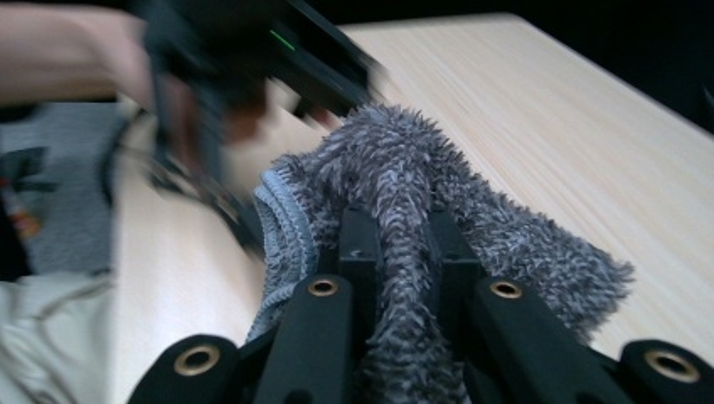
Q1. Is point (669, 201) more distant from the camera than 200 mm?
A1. yes

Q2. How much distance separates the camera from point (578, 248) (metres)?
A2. 0.099 m.

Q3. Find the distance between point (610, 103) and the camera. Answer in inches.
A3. Estimated at 17.0 in.

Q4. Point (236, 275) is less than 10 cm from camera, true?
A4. no

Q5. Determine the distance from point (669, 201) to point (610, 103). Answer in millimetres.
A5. Approximately 164 mm.

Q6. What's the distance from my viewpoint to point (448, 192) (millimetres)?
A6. I'd say 116 mm.

